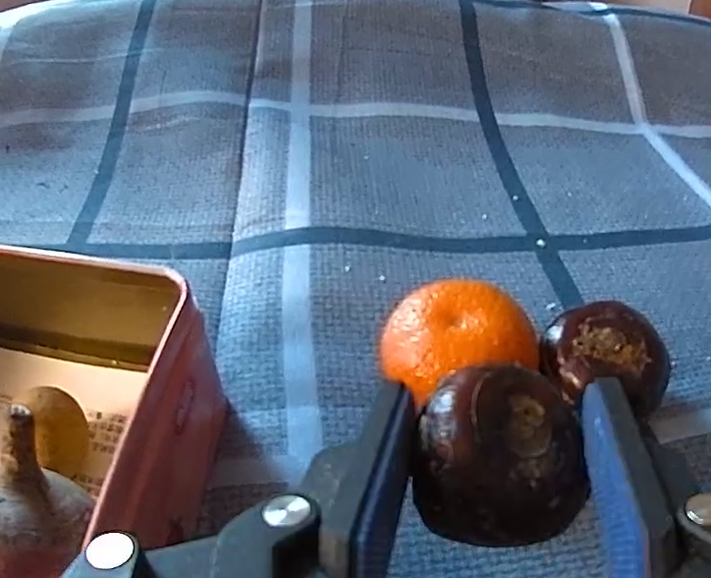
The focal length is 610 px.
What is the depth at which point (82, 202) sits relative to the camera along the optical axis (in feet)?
0.878

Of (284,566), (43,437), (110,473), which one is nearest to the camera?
(284,566)

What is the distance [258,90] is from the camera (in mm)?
315

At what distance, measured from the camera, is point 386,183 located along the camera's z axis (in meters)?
0.275

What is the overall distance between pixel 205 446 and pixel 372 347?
0.221ft

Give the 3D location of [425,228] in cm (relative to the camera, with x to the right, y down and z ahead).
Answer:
(3.0, -2.6, 25.3)

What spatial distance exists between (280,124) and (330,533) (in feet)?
0.806

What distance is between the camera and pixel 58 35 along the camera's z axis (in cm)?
32.6

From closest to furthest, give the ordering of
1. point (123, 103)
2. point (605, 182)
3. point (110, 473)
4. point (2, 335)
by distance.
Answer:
point (110, 473) → point (2, 335) → point (605, 182) → point (123, 103)

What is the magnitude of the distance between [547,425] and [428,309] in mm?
67

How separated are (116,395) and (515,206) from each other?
0.618 ft

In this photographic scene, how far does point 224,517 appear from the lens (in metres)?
0.155

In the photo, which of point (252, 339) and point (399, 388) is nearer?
point (399, 388)

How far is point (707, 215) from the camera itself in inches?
10.14

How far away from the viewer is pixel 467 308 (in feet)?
0.550

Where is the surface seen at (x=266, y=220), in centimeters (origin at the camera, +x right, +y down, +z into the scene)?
(-3.8, -2.8, 25.0)

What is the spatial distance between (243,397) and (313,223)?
8.6 centimetres

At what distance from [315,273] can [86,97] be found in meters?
0.195

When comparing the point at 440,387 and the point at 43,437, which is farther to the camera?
the point at 43,437

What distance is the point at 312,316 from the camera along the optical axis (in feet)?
0.687

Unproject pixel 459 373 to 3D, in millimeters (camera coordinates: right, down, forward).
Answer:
(20, 17, 117)

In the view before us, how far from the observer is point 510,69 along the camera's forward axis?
1.102 feet

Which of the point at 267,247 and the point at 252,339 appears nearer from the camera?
the point at 252,339
